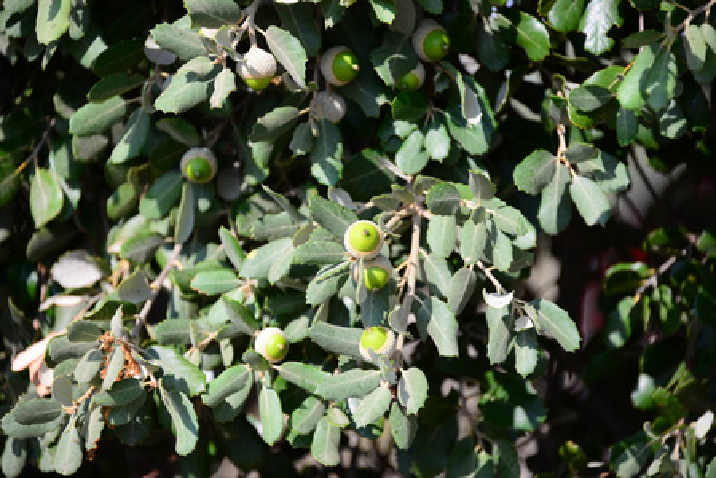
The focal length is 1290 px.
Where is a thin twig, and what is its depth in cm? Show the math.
Position in the image: (155, 292)
Edges: (133, 336), (179, 242)
Apparent size = √((179 - 133)² + (336 - 242)²) = 105 px
Physical size ≈ 4.6 cm
Depth = focal length × physical size / apparent size = 1290 × 4.6 / 105 = 56.5 cm
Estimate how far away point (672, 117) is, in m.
0.540
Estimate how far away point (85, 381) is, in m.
0.526
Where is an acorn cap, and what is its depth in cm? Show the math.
Position in the image: (423, 37)
Edges: (426, 19), (431, 61)
Apparent size = √((431 - 426)² + (61 - 19)²) = 42 px
Physical size ≈ 1.8 cm
Depth = focal length × physical size / apparent size = 1290 × 1.8 / 42 = 55.3 cm
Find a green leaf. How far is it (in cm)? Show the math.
Position in the image: (182, 419)
Edges: (173, 391), (190, 451)
Apparent size = √((190 - 173)² + (451 - 391)²) = 62 px
Physical size ≈ 2.6 cm
Depth = focal length × physical size / apparent size = 1290 × 2.6 / 62 = 54.1 cm
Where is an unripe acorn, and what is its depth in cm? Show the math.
Position in the image: (257, 67)
Edges: (254, 90), (259, 48)
Apparent size = √((259 - 254)² + (90 - 48)²) = 42 px
Physical size ≈ 1.7 cm
Depth = focal length × physical size / apparent size = 1290 × 1.7 / 42 = 52.2 cm
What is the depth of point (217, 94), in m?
0.512
